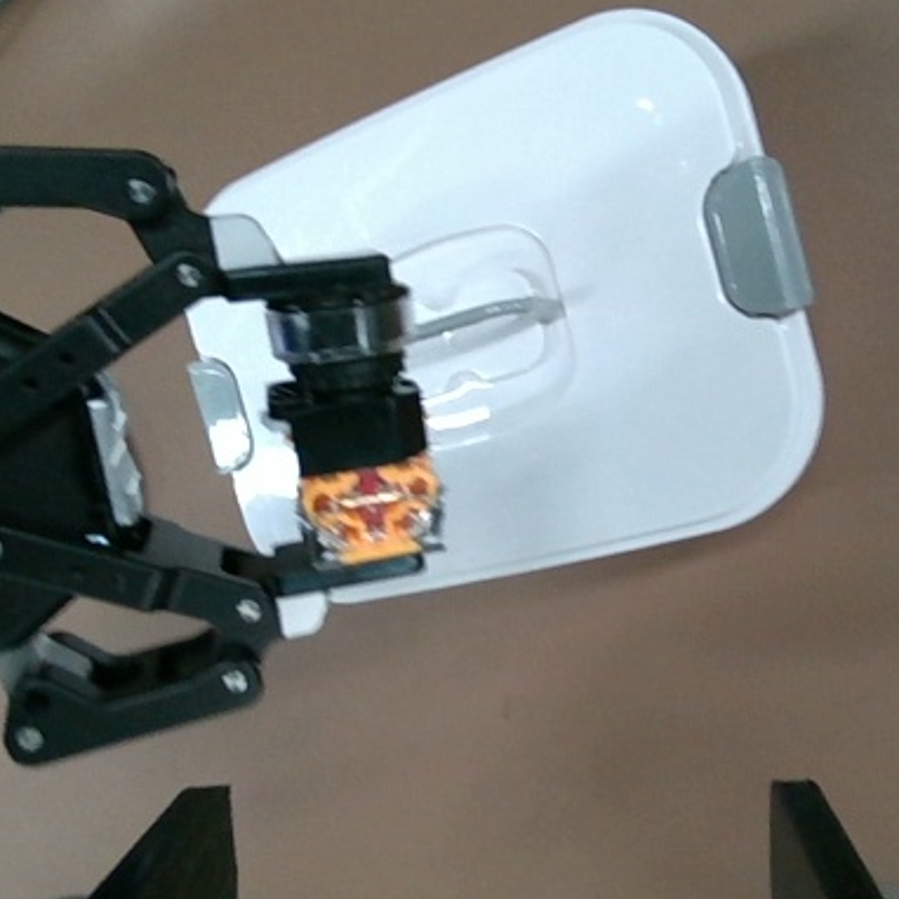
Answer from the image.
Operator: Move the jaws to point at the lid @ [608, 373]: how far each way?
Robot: Right by 0.034 metres, then up by 0.074 metres
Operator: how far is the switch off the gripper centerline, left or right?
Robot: Left by 0.036 metres
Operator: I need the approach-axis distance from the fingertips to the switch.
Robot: 0.066 metres
